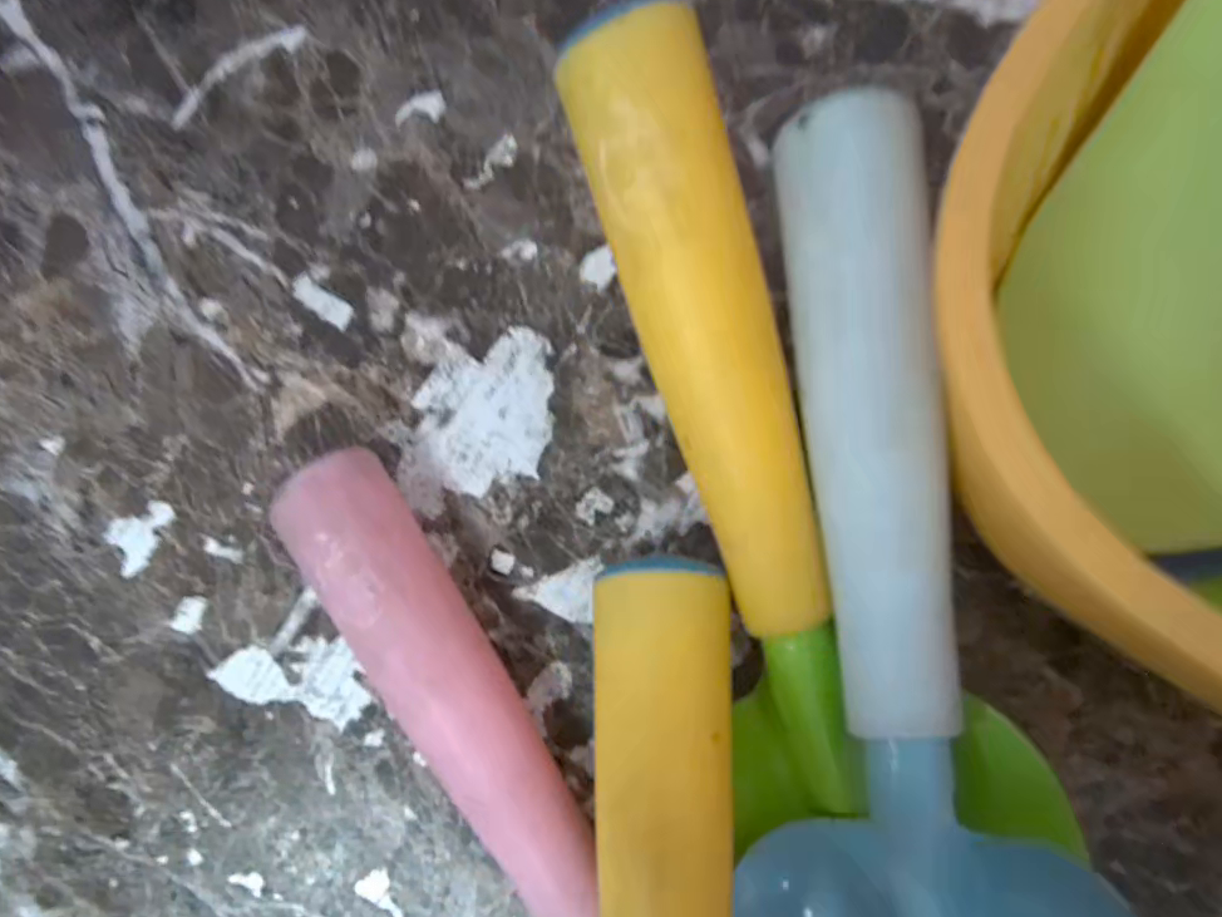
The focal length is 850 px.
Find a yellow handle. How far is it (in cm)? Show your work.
Pixel: (646, 121)
Opposite edges: (640, 338), (770, 303)
Apparent size = √((770 - 640)² + (338 - 303)²) = 135 px
Actual size ≈ 2.2 cm
Distance = focal length · actual size / apparent size = 850 · 2.2 / 135 = 13.9 cm
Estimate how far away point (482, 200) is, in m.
0.199
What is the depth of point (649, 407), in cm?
18.1
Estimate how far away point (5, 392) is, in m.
0.222
